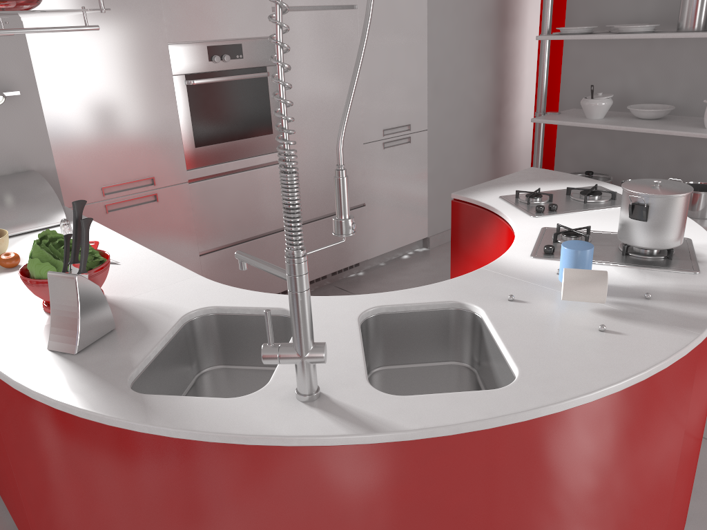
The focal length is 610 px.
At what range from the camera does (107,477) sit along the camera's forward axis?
126 centimetres

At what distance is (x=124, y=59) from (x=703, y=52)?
3.30 m

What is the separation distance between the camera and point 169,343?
1.50 m

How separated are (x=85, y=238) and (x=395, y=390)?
2.73 feet

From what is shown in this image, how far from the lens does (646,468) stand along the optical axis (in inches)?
54.2

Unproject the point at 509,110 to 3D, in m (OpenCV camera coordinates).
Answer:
(1.21, -1.20, 4.75)

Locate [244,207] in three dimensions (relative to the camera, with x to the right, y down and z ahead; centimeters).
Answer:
(-59, -31, 332)

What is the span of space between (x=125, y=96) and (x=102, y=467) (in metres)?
1.97

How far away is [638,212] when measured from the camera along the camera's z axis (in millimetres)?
1733

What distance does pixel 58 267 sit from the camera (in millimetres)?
1569

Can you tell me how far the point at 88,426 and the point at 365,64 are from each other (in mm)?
2930

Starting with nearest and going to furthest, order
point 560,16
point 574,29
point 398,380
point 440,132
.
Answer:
point 398,380, point 574,29, point 440,132, point 560,16

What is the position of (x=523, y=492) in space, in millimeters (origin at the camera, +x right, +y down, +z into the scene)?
(336, 449, 1207)

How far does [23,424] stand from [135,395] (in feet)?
1.09

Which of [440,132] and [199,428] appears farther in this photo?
[440,132]

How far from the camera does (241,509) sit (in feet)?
3.86

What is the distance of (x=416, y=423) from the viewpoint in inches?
44.0

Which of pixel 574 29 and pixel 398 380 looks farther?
pixel 574 29

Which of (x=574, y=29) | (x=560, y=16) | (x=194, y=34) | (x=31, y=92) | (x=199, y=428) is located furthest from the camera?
(x=560, y=16)

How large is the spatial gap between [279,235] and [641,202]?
2184mm

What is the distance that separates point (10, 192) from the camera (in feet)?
7.71

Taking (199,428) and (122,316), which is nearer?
(199,428)

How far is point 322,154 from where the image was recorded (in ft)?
11.8
